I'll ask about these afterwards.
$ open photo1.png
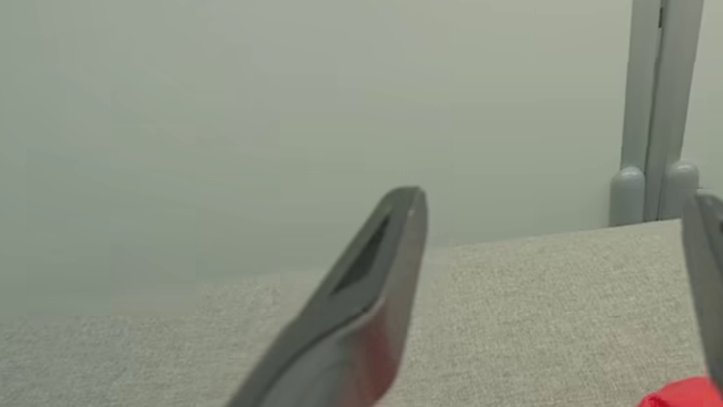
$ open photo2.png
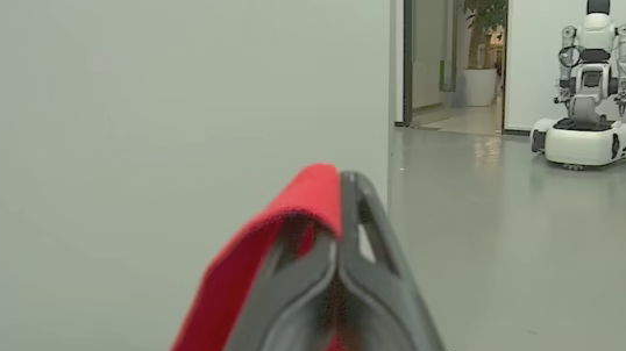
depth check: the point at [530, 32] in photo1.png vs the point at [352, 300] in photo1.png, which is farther Looks like the point at [530, 32] in photo1.png.
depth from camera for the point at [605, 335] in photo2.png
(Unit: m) That's 1.513 m.
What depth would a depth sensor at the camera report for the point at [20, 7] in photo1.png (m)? I'd say 0.582 m.
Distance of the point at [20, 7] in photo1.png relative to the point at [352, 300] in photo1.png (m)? Straight line: 0.587 m.
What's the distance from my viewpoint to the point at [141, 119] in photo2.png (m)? That's 0.782 m.
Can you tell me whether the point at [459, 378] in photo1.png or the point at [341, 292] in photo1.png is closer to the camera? Should be the point at [341, 292] in photo1.png.
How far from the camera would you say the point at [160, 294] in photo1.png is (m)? Its depth is about 0.392 m.
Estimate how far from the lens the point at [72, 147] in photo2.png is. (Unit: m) About 0.706 m.
